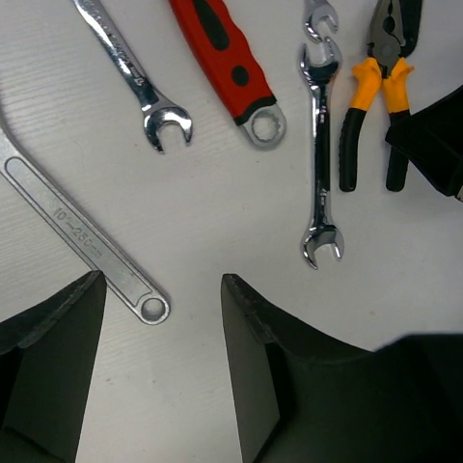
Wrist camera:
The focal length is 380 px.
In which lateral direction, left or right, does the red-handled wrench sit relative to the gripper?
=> right
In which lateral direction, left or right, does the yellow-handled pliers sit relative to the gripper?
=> right
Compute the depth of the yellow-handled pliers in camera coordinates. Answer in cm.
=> 27.5 cm
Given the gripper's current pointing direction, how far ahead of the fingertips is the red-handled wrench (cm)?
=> 17.7 cm
